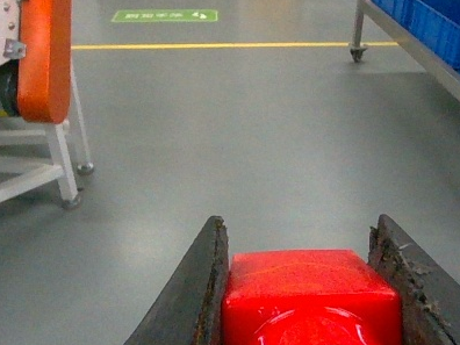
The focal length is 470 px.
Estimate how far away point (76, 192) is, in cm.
164.3
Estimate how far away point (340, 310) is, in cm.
8.0
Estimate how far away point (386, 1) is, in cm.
231.5
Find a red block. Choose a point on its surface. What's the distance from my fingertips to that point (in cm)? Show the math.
Where the fingertips would meet: at (296, 243), depth ≈ 10.1 cm
Red block: at (311, 317), depth ≈ 7.8 cm
Forward = object depth − fingertip depth = 7.8 − 10.1 = -2.3 cm
Right of the fingertips ≈ 0.1 cm
Down from the fingertips ≈ 0.7 cm
Distance = √(forward² + right² + down²) = √((-2.3)² + 0.1² + 0.7²) = 2.4 cm
